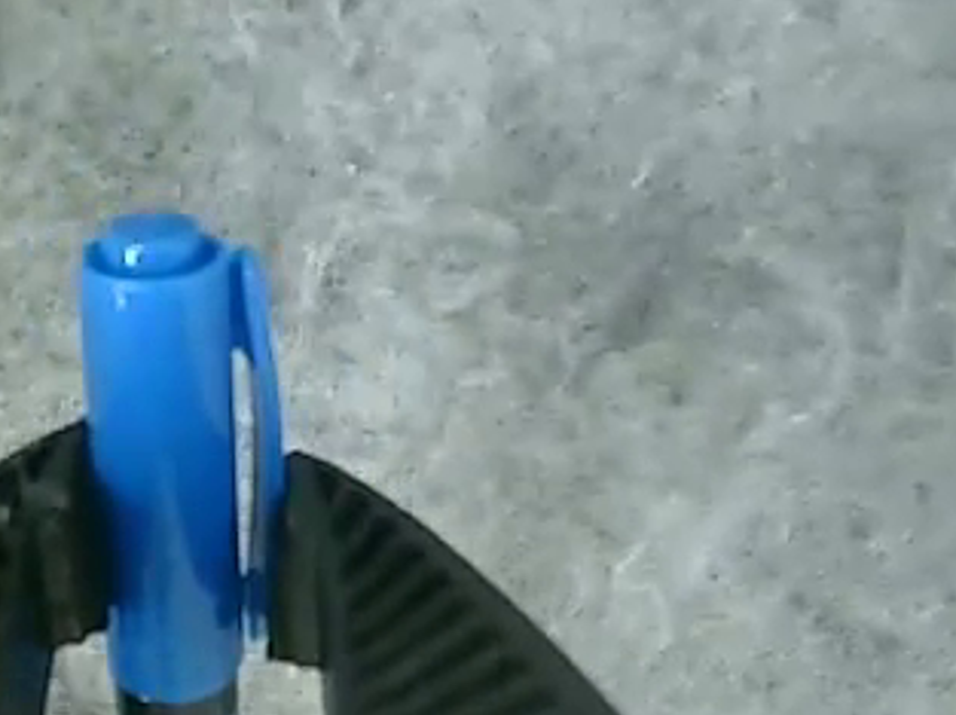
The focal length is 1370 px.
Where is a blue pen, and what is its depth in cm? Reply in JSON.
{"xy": [175, 300], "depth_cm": 11.2}
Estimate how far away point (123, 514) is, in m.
0.119
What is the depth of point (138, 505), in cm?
11.8
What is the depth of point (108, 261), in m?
0.114
